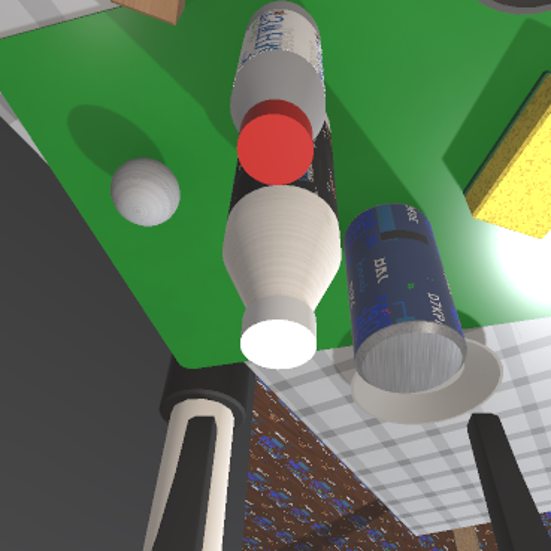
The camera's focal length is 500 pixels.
**I want to know how far point [220, 341] is from the camera.**
463 mm

**Give the 3D distance separating the bottle @ [284, 257] and the plate @ [439, 399].**
365 mm

**Checking: how far is the plate @ [439, 399] from my camera right now?**
499 mm

**Which of these two is further from the camera: the ball @ [145, 191], the bottle @ [284, 257]?**
the ball

**Say which is more distant from the camera: point [396, 512] or the sponge @ [548, 156].**
point [396, 512]

**Now determine: point [303, 417] or the can @ [400, 302], which is farther from the camera?**
point [303, 417]

**Which one's further back, point [69, 460] or point [402, 120]?**
point [69, 460]

**I'd like to know which is nearer the camera: point [445, 311] or point [99, 109].**
point [445, 311]

